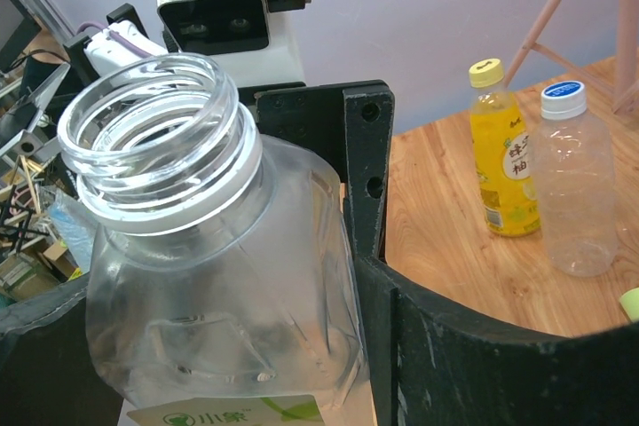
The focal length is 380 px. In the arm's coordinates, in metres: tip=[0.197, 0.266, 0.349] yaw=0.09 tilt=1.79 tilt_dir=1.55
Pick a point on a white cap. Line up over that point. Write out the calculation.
White cap: pixel (564, 95)
Spot straight below the gripper: (251, 256)
Gap right in the picture ≈ 0.226 m
Gap up in the picture ≈ 0.202 m
Picture right, in the arm's axes = (cos(yaw), sin(yaw)) = (cos(0.09), sin(0.09)) = (0.996, 0.090)
Picture up, in the arm's axes = (-sin(yaw), cos(yaw)) = (-0.090, 0.996)
Move = gap right × picture right + gap up × picture up = 0.226 × (0.996, 0.090) + 0.202 × (-0.090, 0.996) = (0.207, 0.222) m
Goal = tip + move = (0.197, 0.266) + (0.207, 0.222) = (0.404, 0.488) m
Distance to move = √(0.207² + 0.222²) = 0.304 m
Lined up before the move (within 0.02 m)? 0.304 ≥ 0.02, so no
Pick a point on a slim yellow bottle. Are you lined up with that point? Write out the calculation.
Slim yellow bottle: pixel (499, 129)
Spot straight below the gripper: (251, 256)
Gap right in the picture ≈ 0.196 m
Gap up in the picture ≈ 0.263 m
Picture right, in the arm's axes = (cos(yaw), sin(yaw)) = (cos(0.09), sin(0.09)) = (0.996, 0.090)
Picture up, in the arm's axes = (-sin(yaw), cos(yaw)) = (-0.090, 0.996)
Move = gap right × picture right + gap up × picture up = 0.196 × (0.996, 0.090) + 0.263 × (-0.090, 0.996) = (0.172, 0.280) m
Goal = tip + move = (0.197, 0.266) + (0.172, 0.280) = (0.369, 0.546) m
Distance to move = √(0.172² + 0.280²) = 0.329 m
Lined up (within 0.02 m)? 0.329 ≥ 0.02, so no
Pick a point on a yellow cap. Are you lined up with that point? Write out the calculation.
Yellow cap: pixel (485, 71)
Spot straight below the gripper: (251, 256)
Gap right in the picture ≈ 0.198 m
Gap up in the picture ≈ 0.279 m
Picture right, in the arm's axes = (cos(yaw), sin(yaw)) = (cos(0.09), sin(0.09)) = (0.996, 0.090)
Picture up, in the arm's axes = (-sin(yaw), cos(yaw)) = (-0.090, 0.996)
Move = gap right × picture right + gap up × picture up = 0.198 × (0.996, 0.090) + 0.279 × (-0.090, 0.996) = (0.172, 0.296) m
Goal = tip + move = (0.197, 0.266) + (0.172, 0.296) = (0.369, 0.562) m
Distance to move = √(0.172² + 0.296²) = 0.342 m
Lined up (within 0.02 m)? 0.342 ≥ 0.02, so no
